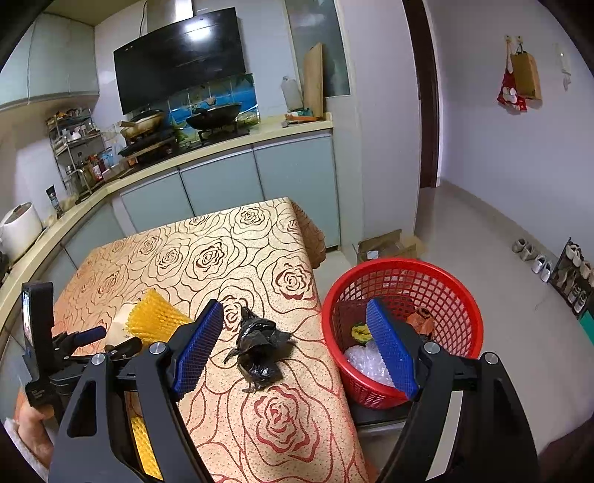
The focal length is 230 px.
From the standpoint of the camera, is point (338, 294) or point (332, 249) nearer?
point (338, 294)

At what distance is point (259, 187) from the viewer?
3.500 ft

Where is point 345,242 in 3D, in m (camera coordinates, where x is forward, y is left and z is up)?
(1.287, -0.290, 0.007)

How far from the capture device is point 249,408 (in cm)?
17.2

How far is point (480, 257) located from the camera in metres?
1.116

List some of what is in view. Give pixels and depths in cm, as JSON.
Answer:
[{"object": "red basket", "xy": [457, 294], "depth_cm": 25.2}]

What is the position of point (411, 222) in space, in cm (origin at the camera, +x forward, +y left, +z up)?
(105.6, -59.3, 10.9)

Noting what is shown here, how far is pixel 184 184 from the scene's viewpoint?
96.4 centimetres

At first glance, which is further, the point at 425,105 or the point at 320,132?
the point at 425,105

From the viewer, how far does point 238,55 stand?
100.9 centimetres

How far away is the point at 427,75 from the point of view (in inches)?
53.40

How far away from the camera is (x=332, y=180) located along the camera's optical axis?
1.131 m

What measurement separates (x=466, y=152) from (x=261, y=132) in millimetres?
1797

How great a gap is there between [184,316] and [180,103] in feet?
4.890

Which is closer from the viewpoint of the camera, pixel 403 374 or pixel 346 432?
pixel 403 374

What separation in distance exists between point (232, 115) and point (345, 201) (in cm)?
75.9

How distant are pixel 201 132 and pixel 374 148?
3.049 feet

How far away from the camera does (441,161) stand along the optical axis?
185.7cm
